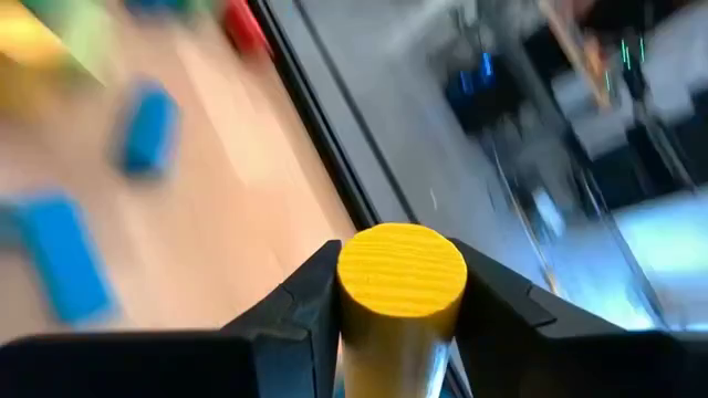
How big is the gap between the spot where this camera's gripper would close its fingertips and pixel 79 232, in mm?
193

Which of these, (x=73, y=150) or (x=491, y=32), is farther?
(x=491, y=32)

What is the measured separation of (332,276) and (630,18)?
3.051 m

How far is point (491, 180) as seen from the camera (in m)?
2.985

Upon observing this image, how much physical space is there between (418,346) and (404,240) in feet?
0.080

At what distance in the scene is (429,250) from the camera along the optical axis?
0.280 ft

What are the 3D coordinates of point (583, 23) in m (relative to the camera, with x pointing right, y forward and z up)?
(1.544, 2.378, 1.165)

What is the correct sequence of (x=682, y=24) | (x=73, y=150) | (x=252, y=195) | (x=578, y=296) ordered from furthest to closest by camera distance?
1. (x=578, y=296)
2. (x=682, y=24)
3. (x=252, y=195)
4. (x=73, y=150)

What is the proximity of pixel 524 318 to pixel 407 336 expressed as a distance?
0.024 metres

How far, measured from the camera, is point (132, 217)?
24.1 cm

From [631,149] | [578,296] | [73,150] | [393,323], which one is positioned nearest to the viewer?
[393,323]

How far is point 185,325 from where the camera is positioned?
23.8 cm

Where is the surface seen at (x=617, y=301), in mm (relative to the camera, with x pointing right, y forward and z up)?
(2184, 2930, -846)

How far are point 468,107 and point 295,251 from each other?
2.945 meters

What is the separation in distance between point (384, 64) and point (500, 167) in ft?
4.204

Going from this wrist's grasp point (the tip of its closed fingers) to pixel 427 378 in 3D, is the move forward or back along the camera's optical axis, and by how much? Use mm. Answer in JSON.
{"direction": "back", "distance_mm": 21}

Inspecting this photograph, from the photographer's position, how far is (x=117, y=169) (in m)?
0.246

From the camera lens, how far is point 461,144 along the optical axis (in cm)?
295.3

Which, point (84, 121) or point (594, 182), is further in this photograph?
point (594, 182)

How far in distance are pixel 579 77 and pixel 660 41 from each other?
46.9 cm

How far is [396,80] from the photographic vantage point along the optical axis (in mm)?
2707

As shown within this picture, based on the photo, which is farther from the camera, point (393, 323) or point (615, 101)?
point (615, 101)

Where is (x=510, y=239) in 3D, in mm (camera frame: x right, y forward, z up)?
(1275, 2893, -330)

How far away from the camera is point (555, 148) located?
276.7 centimetres

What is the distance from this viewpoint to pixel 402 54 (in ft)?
9.488

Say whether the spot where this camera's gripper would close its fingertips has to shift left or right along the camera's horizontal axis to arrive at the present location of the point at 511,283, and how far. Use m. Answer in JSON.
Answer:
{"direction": "right", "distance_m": 0.023}

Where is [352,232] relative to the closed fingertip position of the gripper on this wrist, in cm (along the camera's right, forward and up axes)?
(-1.0, 26.2, -1.7)
